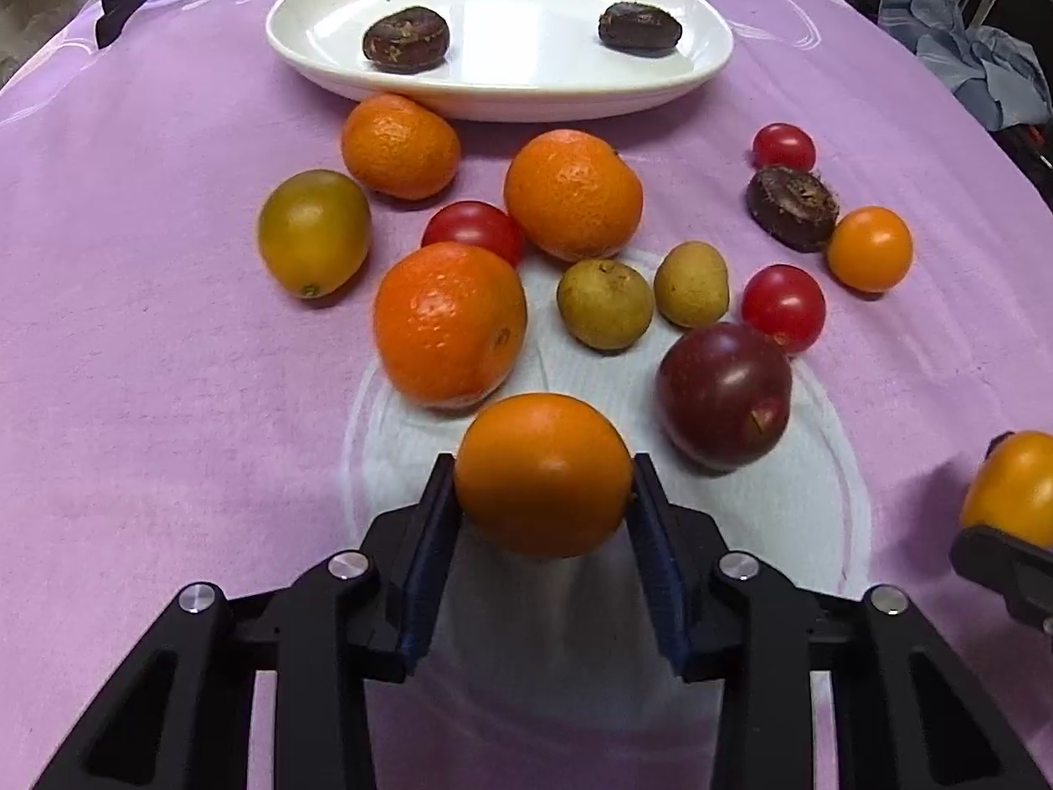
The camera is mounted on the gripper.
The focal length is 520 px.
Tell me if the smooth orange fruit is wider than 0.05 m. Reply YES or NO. NO
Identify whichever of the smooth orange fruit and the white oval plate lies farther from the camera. the white oval plate
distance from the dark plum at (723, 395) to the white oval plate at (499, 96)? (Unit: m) 0.125 m
